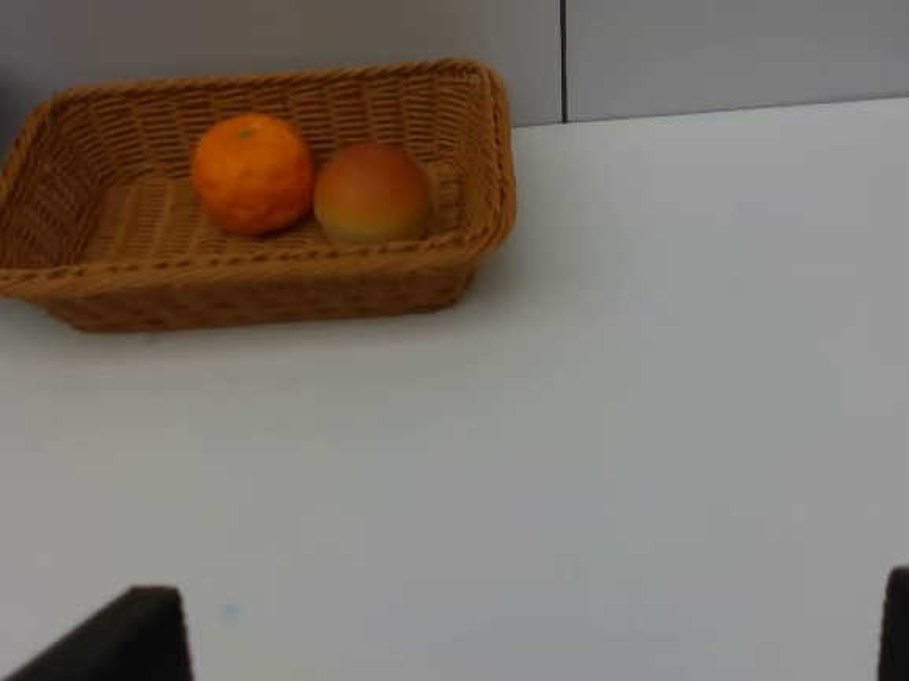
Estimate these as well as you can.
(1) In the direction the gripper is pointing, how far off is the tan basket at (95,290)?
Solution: That'd be 0.370m.
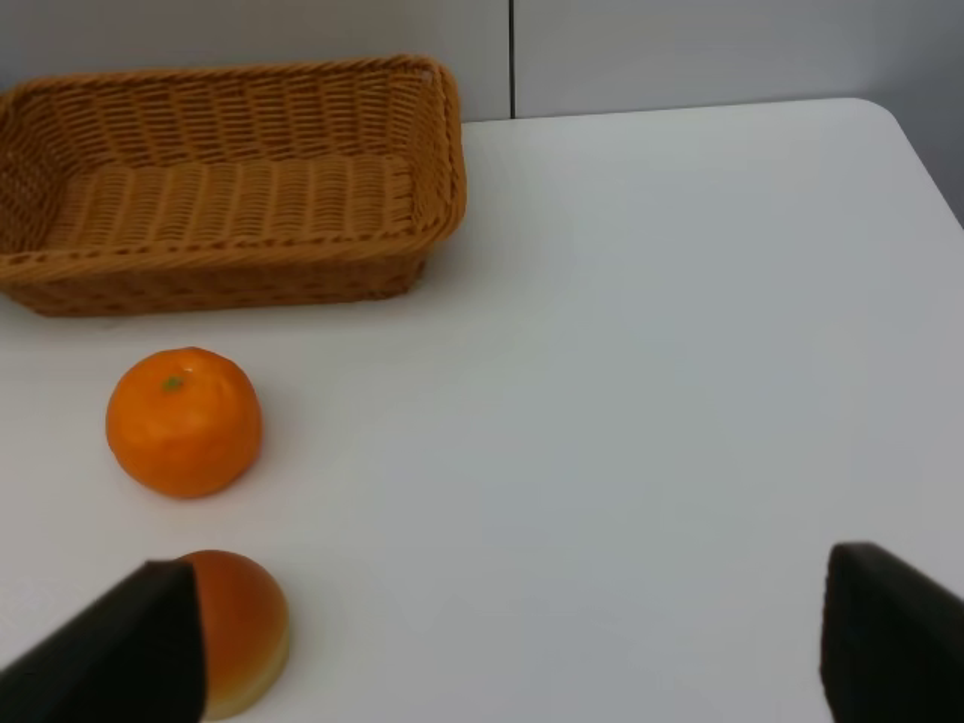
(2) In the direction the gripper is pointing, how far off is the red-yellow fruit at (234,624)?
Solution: That'd be 0.190m.
